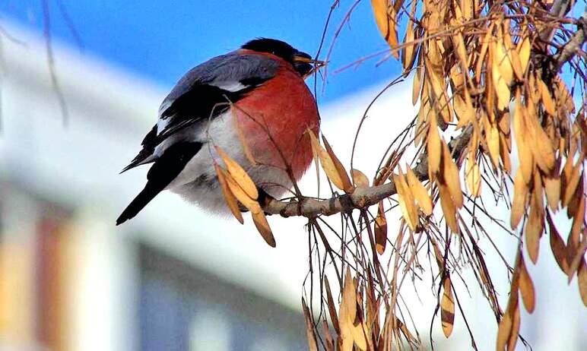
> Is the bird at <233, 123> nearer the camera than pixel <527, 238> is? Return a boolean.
False
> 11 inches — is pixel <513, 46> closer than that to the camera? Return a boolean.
False
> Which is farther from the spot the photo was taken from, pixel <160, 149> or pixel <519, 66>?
Pixel <160, 149>.
